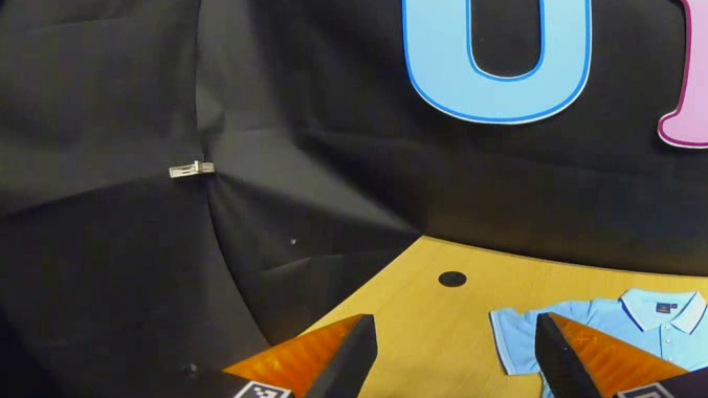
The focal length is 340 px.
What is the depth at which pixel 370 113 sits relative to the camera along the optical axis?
1.998 feet

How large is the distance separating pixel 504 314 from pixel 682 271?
0.392m

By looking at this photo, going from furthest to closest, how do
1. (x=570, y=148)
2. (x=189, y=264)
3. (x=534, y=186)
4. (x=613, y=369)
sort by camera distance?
(x=189, y=264), (x=534, y=186), (x=570, y=148), (x=613, y=369)

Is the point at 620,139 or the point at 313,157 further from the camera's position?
the point at 313,157

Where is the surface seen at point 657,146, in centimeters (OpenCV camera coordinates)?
(42.3, -8.0, 33.4)

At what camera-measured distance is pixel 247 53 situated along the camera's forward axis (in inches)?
27.46

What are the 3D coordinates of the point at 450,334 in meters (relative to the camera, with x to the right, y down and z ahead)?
(0.134, 0.243, 0.477)

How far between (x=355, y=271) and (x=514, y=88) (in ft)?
1.912

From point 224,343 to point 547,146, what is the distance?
90.8 centimetres

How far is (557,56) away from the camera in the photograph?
36.6cm

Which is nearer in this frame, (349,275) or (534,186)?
(534,186)

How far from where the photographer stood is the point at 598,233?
48.7 centimetres

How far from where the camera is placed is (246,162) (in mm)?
749

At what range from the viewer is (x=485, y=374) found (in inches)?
15.16

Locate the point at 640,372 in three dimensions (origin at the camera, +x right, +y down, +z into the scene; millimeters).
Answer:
(84, 70, 67)

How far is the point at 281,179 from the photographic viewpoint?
2.445 feet

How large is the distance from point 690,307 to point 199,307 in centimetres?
103.7

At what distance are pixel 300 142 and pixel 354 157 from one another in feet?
0.454

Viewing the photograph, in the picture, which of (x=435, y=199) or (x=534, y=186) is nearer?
(x=534, y=186)

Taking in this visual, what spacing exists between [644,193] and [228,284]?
3.025 ft

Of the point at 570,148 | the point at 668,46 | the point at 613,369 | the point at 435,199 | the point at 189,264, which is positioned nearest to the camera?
the point at 613,369

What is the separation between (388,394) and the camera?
1.257 feet

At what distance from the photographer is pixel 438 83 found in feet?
1.614
